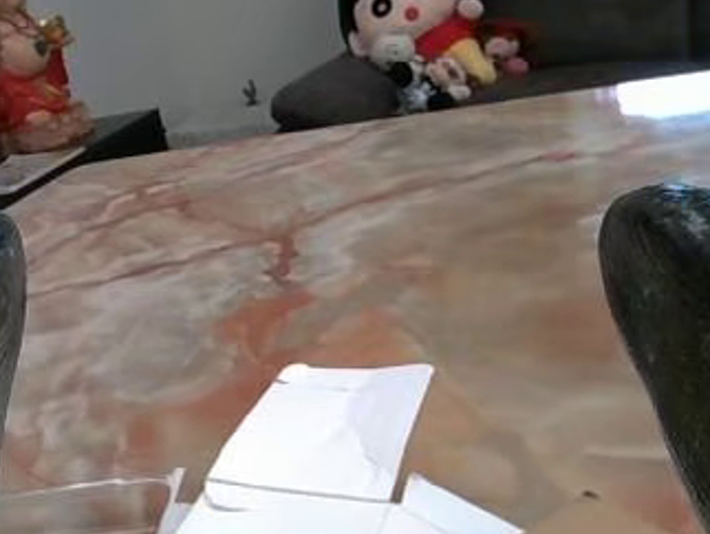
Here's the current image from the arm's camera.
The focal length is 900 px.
The spot at pixel (625, 204) — depth?
(A) 17.1 centimetres
(B) 10.1 centimetres
B
What is the distance between the camera and the spot at pixel (62, 495)?
(A) 32.9 centimetres
(B) 17.9 centimetres
A
The spot at pixel (625, 204) to the spot at pixel (371, 486), how far?
(A) 43.8 centimetres
(B) 28.3 centimetres
(C) 18.4 centimetres
(D) 67.6 centimetres
C
